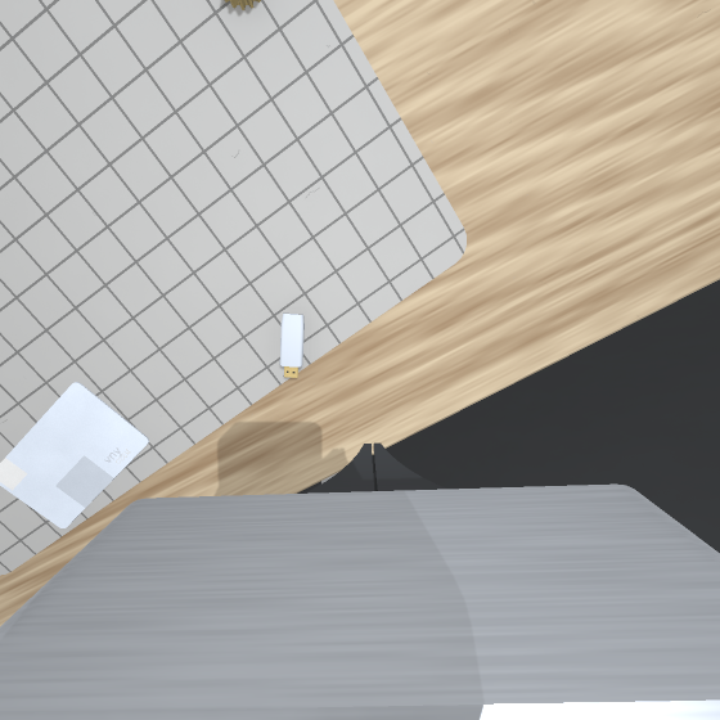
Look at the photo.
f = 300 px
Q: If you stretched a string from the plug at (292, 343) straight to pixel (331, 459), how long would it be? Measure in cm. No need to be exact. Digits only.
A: 8
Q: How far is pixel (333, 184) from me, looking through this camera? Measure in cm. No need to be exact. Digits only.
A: 16
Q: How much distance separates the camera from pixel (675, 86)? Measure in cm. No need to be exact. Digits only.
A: 16
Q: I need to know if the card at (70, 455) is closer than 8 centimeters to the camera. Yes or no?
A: No
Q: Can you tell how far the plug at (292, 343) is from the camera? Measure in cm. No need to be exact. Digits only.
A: 17
